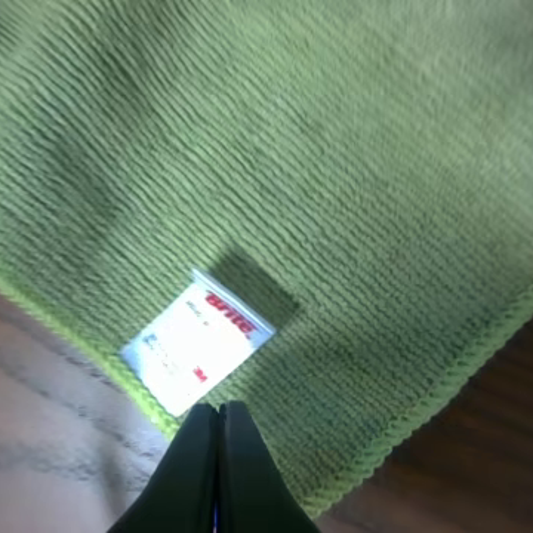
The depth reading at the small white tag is 11cm.
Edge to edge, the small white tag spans 2cm.
